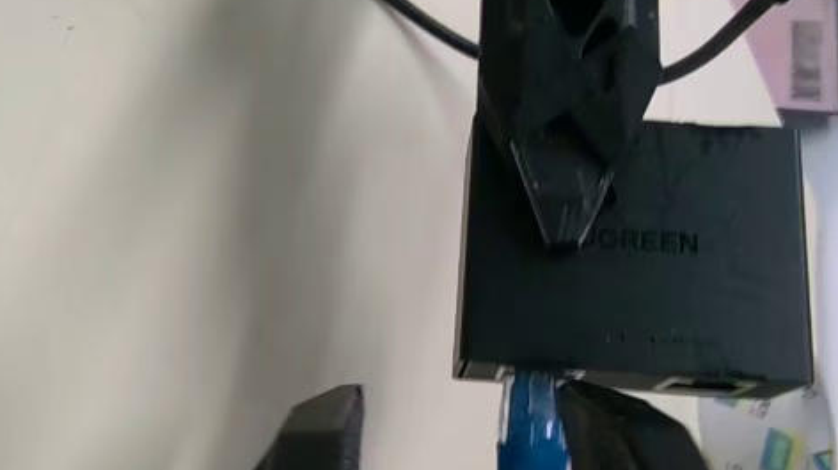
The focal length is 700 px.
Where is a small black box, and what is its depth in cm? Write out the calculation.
Pixel: (682, 293)
Edge pixels: (462, 248), (806, 264)
Apparent size = sqrt((806 - 462)**2 + (264 - 248)**2) = 344 px
Physical size ~ 5.7 cm
Depth = focal length * physical size / apparent size = 700 * 5.7 / 344 = 11.6 cm
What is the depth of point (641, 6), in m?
0.114
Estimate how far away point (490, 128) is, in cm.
11.5
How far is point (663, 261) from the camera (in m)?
0.112
